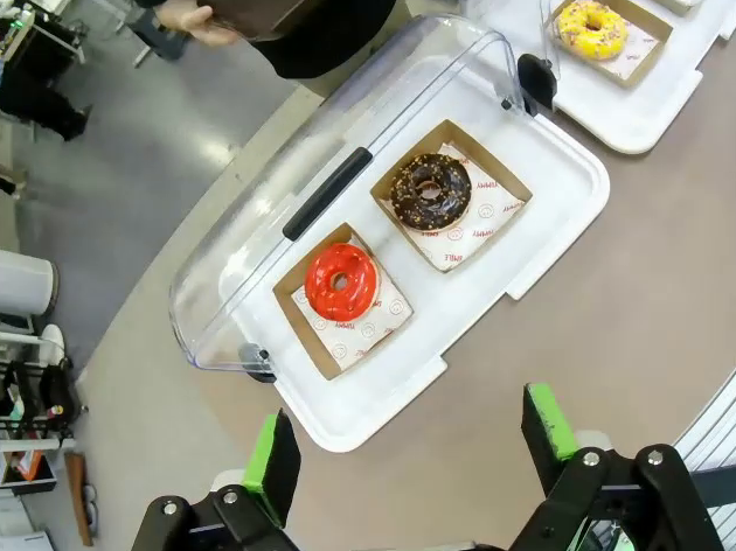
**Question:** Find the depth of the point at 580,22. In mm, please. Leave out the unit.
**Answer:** 423

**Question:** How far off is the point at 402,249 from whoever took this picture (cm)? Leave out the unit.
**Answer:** 49.6

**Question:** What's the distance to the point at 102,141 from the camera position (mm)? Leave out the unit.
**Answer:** 2470

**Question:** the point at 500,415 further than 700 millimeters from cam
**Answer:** no

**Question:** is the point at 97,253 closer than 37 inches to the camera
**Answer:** no

